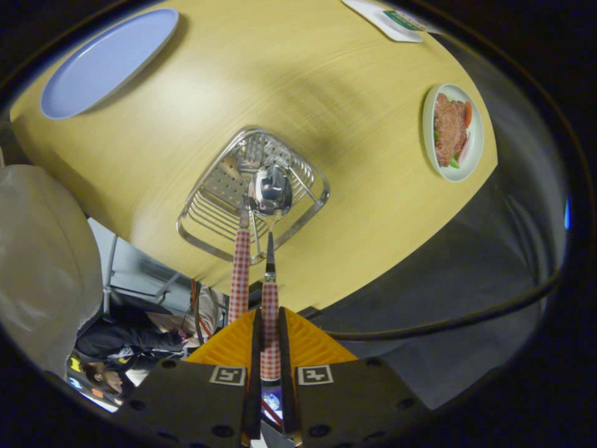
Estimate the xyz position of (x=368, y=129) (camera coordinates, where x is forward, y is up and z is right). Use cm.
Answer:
(21.7, 13.3, 8.9)

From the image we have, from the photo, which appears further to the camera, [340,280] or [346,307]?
[346,307]

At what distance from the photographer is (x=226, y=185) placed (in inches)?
8.76

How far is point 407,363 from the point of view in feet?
1.695

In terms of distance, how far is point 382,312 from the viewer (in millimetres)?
767

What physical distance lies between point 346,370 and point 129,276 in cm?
155.6

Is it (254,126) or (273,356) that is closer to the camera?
(273,356)

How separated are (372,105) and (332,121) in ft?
0.203

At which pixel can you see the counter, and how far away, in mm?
(370, 205), 291 mm

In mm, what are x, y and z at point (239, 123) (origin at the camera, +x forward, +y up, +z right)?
(184, 123, -58)

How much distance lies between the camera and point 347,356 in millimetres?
77

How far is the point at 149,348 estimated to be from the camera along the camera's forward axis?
47.5 centimetres

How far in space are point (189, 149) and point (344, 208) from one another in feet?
0.719

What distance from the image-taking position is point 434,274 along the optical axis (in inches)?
25.78

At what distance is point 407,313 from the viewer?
67.8 centimetres

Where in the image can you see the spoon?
(270, 190)

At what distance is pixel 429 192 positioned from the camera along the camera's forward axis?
30.4 cm

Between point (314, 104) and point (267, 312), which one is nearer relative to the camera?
point (267, 312)

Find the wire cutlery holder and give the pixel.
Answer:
[208, 214]

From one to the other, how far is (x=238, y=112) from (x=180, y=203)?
0.473 ft
